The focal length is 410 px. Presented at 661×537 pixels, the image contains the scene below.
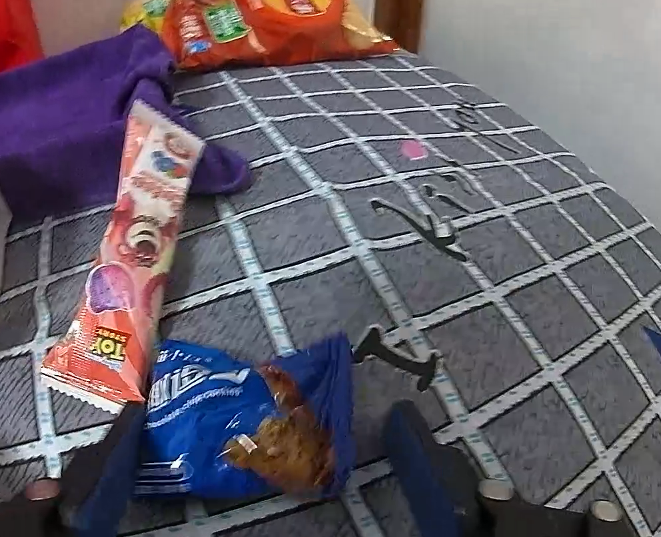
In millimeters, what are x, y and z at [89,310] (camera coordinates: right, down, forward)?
(-75, 12, 113)

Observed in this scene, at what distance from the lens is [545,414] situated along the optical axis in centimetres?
11.8

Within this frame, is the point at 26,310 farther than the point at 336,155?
No

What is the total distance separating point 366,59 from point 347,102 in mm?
110

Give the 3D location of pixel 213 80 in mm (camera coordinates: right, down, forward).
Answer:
(-83, -143, 277)

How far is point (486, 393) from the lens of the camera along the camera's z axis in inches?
4.80

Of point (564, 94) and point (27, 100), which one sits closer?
point (27, 100)

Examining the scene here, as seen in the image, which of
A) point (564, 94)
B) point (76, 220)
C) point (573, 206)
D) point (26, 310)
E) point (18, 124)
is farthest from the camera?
point (564, 94)

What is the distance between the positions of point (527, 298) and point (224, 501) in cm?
13.2

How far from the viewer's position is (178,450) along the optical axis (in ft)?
0.297

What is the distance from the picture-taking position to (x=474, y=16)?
1.411 ft

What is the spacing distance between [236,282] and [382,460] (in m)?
0.081

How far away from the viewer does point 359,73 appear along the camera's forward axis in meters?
0.311

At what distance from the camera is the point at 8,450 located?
92 millimetres

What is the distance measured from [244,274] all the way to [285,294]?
1.8 centimetres

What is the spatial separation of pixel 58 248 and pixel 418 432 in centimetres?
16.3

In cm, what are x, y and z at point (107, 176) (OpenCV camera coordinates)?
(-10.3, -4.6, 17.1)

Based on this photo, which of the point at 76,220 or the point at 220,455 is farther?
the point at 76,220

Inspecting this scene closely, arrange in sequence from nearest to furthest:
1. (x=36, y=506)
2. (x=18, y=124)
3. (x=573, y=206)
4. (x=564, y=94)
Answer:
1. (x=36, y=506)
2. (x=573, y=206)
3. (x=18, y=124)
4. (x=564, y=94)

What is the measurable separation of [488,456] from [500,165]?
0.575 feet

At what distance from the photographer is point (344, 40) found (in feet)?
1.057

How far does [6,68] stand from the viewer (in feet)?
0.880

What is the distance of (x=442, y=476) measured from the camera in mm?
77
